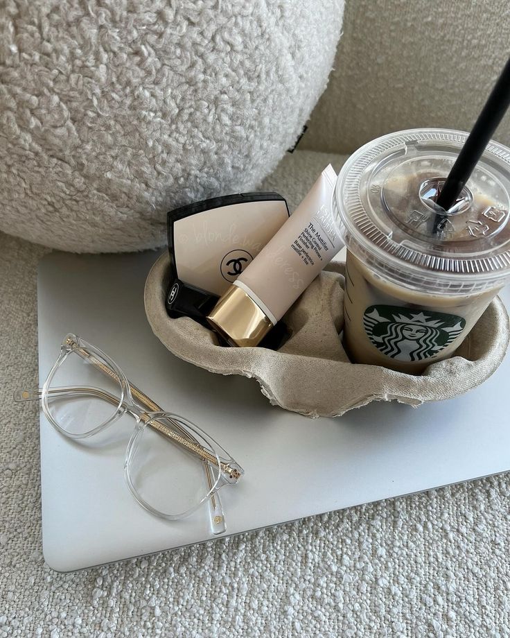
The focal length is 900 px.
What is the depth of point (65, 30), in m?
0.451
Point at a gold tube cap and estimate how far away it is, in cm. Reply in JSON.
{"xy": [239, 319], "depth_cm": 51.4}
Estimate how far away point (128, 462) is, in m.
0.522
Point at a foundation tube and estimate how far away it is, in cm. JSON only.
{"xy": [280, 270], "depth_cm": 52.1}
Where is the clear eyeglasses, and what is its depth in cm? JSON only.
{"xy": [154, 440], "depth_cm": 53.2}
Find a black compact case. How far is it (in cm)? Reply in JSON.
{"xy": [217, 247], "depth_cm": 53.7}
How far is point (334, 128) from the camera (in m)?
0.690
